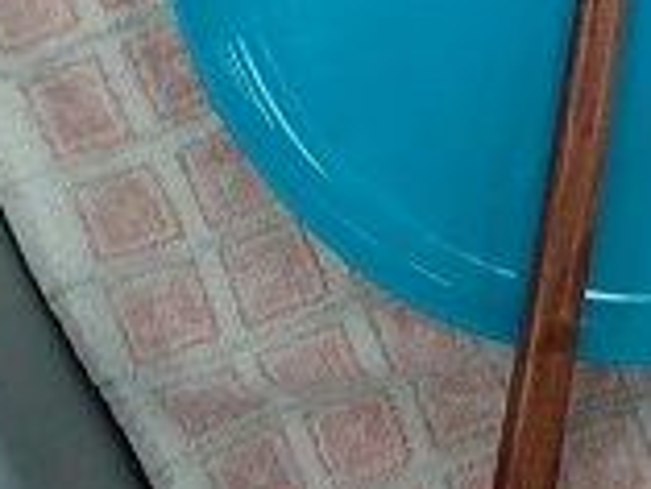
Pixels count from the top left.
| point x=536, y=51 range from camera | 22.6 cm |
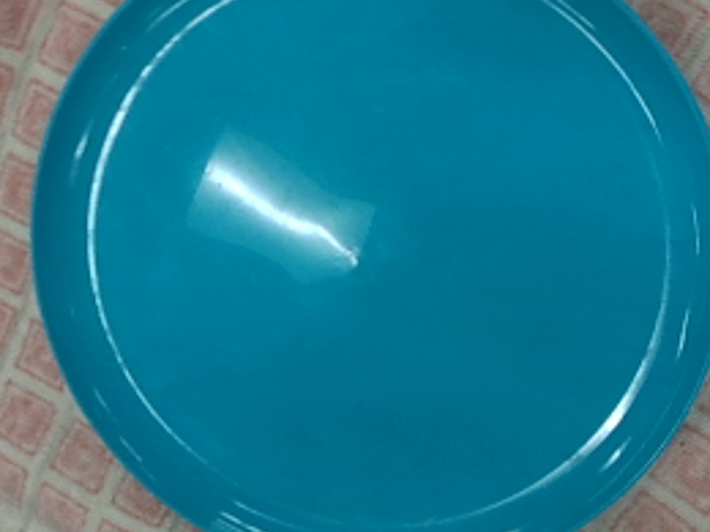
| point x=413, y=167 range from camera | 21.0 cm |
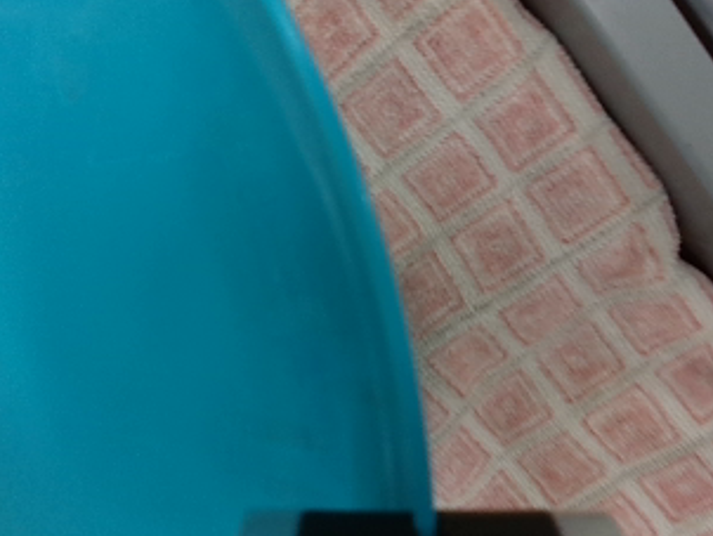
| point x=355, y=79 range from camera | 17.0 cm |
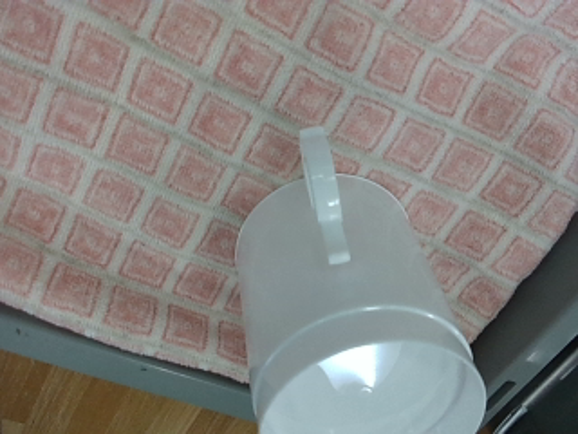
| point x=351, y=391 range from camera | 15.5 cm |
